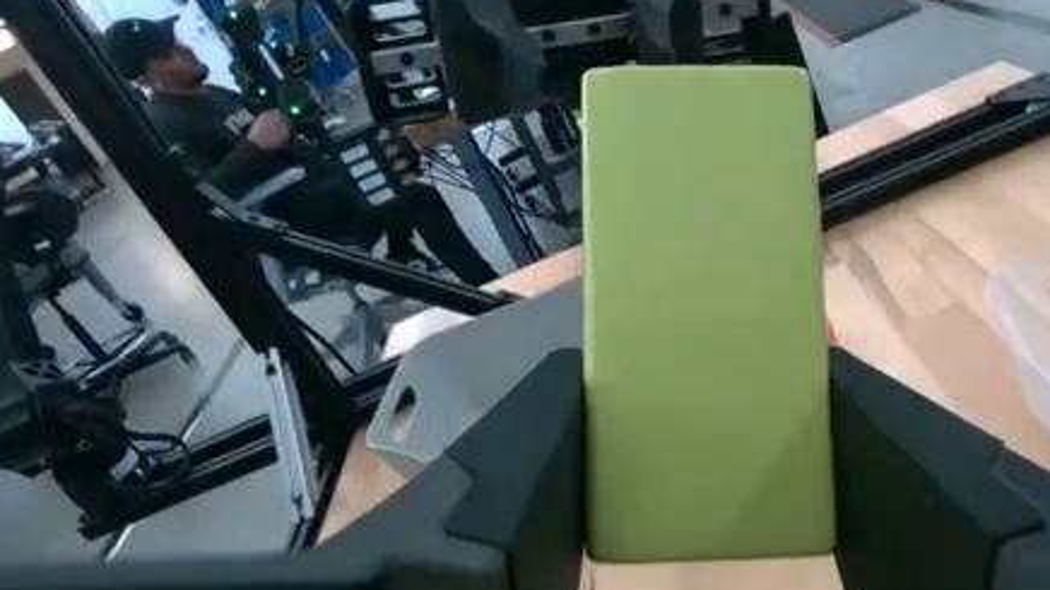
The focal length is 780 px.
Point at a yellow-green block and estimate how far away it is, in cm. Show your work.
Pixel: (702, 234)
Edges: (703, 69), (711, 558)
Size in the image = √((711 - 703)² + (558 - 69)²) = 489 px
True size ≈ 5.7 cm
Depth = focal length × true size / size in the image = 780 × 5.7 / 489 = 9.1 cm
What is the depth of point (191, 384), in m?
3.23
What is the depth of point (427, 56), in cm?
33.8
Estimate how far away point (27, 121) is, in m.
4.40
